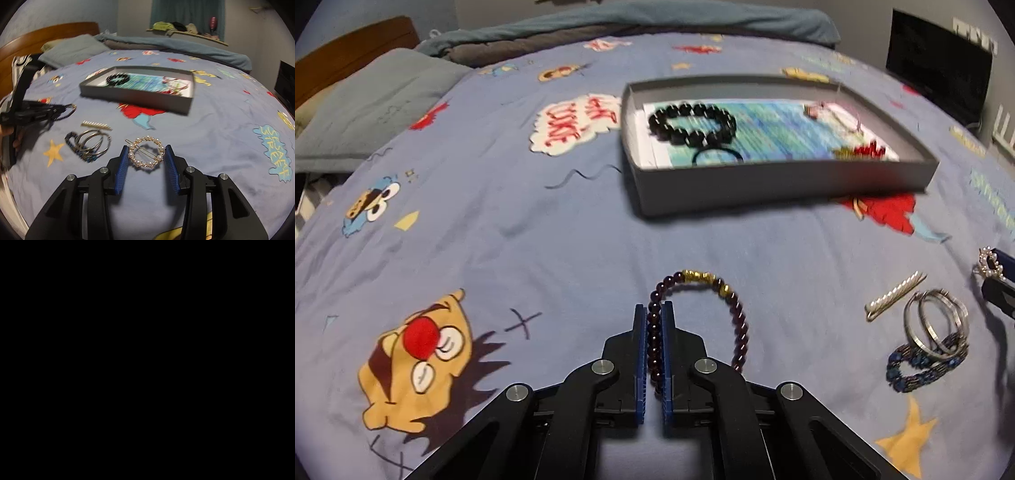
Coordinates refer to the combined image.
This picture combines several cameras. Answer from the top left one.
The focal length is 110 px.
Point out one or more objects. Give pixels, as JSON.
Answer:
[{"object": "pearl ring clip", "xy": [146, 154]}]

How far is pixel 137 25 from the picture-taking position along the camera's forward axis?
1.690 m

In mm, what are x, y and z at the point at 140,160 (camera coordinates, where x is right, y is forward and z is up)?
(-6, 124, -45)

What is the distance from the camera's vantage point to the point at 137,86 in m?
0.309

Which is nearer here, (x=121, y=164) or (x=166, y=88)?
(x=121, y=164)

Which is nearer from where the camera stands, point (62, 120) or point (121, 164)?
point (121, 164)

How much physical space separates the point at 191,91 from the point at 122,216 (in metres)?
0.280

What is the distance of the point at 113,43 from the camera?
102.9 cm

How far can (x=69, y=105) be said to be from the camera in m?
0.246

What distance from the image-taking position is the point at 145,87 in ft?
0.981

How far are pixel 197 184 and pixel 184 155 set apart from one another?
0.073m

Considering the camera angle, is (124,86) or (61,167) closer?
(61,167)

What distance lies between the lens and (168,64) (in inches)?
21.48

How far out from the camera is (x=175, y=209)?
81mm

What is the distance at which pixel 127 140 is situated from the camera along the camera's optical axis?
155 mm

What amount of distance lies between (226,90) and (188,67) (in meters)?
0.275

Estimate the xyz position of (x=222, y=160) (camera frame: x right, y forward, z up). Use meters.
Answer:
(0.102, 0.119, -0.053)

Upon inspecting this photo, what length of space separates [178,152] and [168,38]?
1.202m
